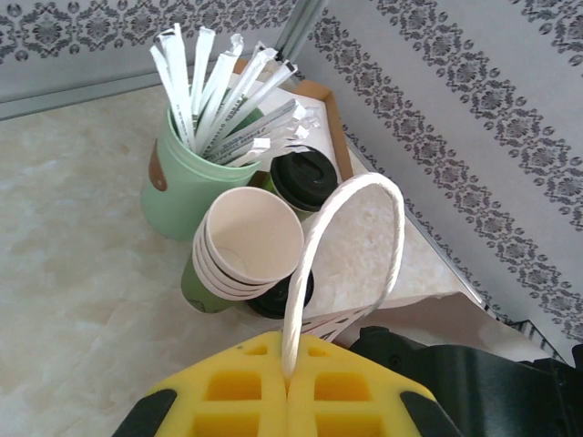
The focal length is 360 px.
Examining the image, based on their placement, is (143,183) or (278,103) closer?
(143,183)

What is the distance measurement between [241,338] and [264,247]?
0.126 metres

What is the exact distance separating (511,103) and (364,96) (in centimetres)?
25.4

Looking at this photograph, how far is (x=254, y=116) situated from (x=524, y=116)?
0.433 meters

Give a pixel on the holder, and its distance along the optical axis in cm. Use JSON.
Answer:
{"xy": [178, 195], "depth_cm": 35.9}

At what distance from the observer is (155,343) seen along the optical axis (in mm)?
369

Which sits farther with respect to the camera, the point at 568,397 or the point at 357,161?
the point at 357,161

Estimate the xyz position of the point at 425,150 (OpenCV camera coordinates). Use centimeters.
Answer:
(26.2, -13.2, 66.7)

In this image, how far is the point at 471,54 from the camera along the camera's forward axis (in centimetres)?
55.3

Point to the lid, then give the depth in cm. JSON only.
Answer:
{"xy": [305, 177], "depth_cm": 40.8}

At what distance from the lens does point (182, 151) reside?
0.313 meters

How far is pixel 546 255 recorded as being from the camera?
23.94 inches

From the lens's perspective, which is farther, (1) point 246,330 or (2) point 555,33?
(2) point 555,33

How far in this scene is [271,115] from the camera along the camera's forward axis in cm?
35.4

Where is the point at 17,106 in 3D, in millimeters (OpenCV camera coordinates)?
(-320, -137, 423)

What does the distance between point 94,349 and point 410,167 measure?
607 mm

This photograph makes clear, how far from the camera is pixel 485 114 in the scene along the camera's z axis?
0.577 meters

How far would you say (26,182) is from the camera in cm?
38.4

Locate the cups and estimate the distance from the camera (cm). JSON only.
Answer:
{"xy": [253, 238], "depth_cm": 36.7}

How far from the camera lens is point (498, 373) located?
0.116 meters

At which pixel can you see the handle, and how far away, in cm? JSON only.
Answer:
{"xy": [293, 310], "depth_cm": 6.9}
